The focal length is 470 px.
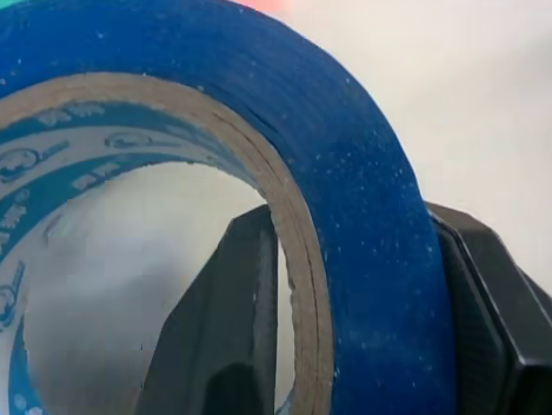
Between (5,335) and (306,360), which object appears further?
(5,335)

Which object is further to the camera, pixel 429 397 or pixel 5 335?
pixel 5 335

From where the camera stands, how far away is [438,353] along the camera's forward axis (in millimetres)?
69

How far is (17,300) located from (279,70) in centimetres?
9.9

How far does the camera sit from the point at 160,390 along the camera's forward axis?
0.059 meters

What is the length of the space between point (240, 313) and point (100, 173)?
76mm

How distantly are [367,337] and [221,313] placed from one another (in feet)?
0.073

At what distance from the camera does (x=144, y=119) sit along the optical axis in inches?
3.59

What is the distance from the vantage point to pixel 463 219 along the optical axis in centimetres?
8.3

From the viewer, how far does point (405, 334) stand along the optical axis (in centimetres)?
6.9

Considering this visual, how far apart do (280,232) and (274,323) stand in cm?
1.4

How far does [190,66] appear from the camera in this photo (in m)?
0.080

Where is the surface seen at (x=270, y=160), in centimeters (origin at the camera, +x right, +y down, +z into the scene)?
(-0.1, -0.8, 7.6)

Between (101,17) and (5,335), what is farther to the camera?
(5,335)

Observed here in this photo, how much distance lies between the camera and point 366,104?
0.076 meters

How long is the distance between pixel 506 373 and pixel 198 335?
1.57 inches

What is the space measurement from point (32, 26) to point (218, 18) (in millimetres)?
34

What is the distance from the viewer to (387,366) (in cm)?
6.9

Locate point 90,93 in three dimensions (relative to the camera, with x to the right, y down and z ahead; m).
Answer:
(-0.033, -0.020, 0.082)

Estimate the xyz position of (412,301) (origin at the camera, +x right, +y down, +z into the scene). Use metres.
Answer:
(0.021, 0.014, 0.070)

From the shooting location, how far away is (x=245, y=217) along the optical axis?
3.42 inches
